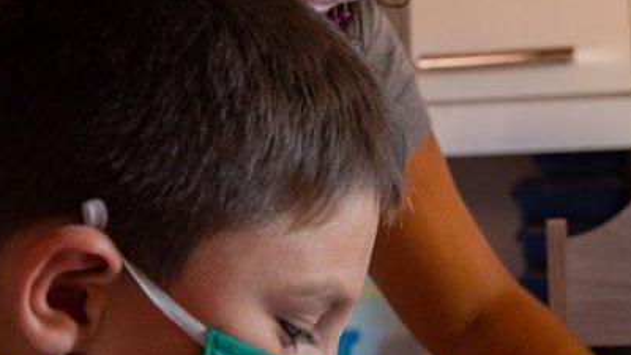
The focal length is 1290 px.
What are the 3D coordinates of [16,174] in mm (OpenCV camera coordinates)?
(-147, -2, 635)

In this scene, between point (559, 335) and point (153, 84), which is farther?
point (559, 335)

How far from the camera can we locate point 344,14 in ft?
3.62

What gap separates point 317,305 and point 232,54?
14cm

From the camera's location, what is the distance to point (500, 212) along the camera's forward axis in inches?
118

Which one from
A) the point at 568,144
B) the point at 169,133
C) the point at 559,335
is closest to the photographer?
the point at 169,133

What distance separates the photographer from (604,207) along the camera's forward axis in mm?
2713

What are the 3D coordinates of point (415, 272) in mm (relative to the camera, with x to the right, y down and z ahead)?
(95, 89, 1224)

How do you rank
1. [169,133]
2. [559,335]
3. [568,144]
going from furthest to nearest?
[568,144] → [559,335] → [169,133]

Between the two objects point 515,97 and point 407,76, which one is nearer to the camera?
point 407,76

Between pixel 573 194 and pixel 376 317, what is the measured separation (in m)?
0.54

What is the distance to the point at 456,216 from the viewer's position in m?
1.23

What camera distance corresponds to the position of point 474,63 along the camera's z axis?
106 inches

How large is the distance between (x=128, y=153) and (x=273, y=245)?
9cm

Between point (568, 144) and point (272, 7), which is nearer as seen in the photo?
point (272, 7)

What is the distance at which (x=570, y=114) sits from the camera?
2676 mm

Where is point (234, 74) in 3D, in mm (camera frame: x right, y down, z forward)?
(-41, -52, 655)

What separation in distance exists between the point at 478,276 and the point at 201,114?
63 cm

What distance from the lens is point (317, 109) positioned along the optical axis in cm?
68

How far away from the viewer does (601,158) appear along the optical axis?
2724 millimetres

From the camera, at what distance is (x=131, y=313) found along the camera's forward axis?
2.07ft

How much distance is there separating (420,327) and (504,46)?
155 centimetres

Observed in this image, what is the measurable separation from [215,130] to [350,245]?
3.8 inches
